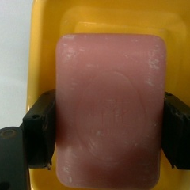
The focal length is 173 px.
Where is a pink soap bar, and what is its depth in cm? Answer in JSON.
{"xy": [109, 107], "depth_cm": 6.8}
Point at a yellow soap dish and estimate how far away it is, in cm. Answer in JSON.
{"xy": [40, 59], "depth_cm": 9.1}
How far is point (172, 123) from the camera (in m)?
0.07
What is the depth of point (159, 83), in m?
0.07
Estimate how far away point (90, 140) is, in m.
0.07
